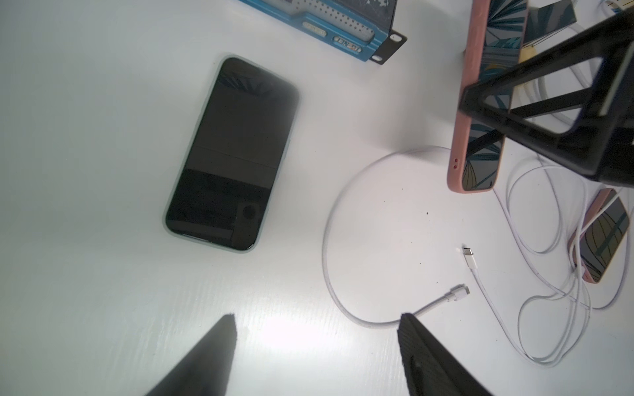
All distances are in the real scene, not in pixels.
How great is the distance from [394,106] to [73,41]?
11.11 inches

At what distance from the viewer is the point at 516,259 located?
0.972 feet

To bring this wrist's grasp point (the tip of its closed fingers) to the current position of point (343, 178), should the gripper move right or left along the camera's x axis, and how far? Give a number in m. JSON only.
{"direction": "right", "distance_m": 0.028}

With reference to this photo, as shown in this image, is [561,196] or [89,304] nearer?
[89,304]

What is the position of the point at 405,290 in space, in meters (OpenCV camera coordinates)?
(0.097, 0.095, 0.239)

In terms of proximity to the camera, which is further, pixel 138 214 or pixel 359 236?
pixel 359 236

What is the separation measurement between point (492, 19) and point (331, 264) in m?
0.228

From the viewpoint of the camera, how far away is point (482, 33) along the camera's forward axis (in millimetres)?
168

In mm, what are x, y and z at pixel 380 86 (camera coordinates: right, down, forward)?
(72, -115, 247)

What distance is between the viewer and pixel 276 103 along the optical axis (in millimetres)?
199

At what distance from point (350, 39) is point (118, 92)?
0.205m

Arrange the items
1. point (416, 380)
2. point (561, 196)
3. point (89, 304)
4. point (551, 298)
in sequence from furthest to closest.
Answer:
1. point (561, 196)
2. point (551, 298)
3. point (89, 304)
4. point (416, 380)

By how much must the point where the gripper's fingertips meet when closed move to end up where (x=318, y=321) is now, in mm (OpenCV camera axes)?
(2, 59, 111)

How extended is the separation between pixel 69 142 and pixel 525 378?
532 millimetres

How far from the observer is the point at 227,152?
18.3 centimetres

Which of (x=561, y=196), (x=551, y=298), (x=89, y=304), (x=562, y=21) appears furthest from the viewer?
(x=561, y=196)

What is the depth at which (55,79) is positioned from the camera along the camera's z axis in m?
0.159

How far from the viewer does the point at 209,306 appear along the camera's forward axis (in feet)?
0.587

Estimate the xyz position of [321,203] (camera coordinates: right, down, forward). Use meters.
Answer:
(0.005, 0.006, 0.215)

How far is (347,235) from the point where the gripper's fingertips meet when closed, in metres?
0.131

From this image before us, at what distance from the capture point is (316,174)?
21.6 cm

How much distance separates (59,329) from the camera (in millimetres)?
150

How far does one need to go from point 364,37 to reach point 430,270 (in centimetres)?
24.1

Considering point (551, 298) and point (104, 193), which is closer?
point (104, 193)

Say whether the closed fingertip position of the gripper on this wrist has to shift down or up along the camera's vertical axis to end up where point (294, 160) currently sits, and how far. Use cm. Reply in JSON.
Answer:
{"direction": "up", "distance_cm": 8.2}

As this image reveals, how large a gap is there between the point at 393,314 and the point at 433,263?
0.238ft

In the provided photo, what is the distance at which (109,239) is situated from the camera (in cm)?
16.2
